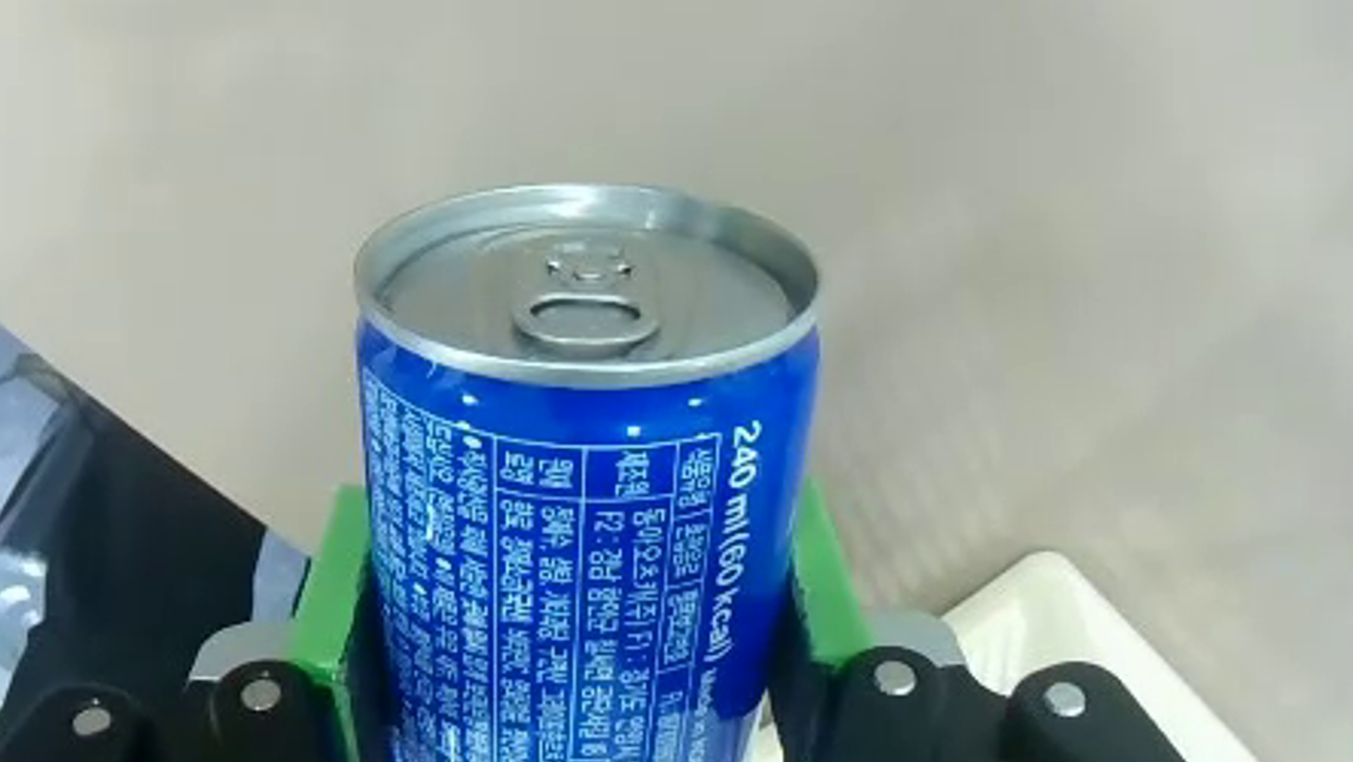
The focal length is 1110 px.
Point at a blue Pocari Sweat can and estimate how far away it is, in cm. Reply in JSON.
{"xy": [583, 355], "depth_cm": 10.7}
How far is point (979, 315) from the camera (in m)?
0.39
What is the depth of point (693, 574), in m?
0.11
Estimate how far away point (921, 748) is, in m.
0.09
